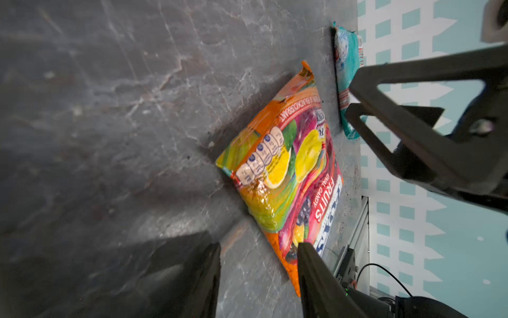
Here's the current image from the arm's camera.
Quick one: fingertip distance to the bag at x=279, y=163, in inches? 2 inches
